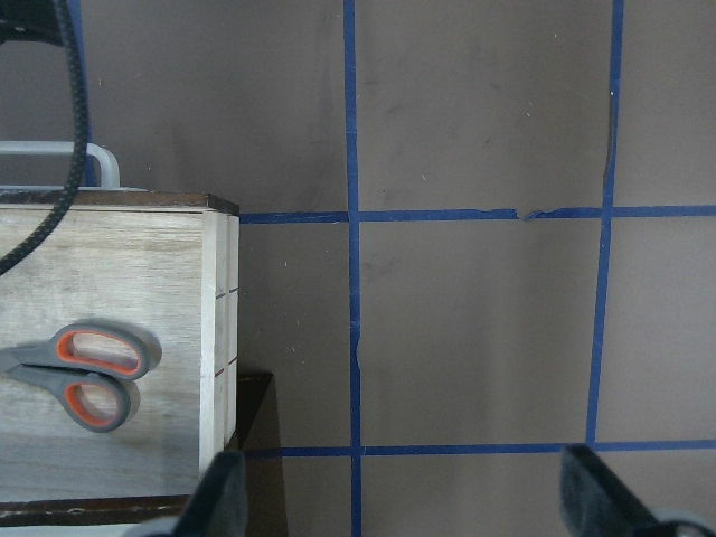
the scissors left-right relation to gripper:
left
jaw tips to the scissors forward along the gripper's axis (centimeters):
20.9
